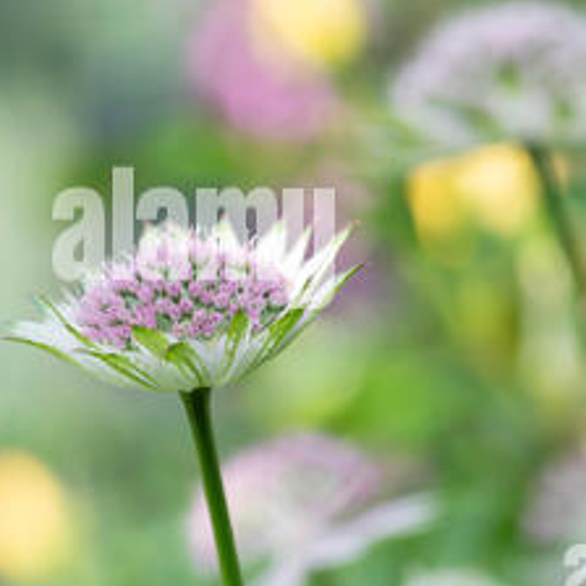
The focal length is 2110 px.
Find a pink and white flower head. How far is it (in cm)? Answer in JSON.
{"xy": [189, 307], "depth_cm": 20.5}
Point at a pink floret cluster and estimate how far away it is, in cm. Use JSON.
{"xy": [181, 294], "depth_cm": 20.8}
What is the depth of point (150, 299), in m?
0.208
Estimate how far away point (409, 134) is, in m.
0.299
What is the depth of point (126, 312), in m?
0.207
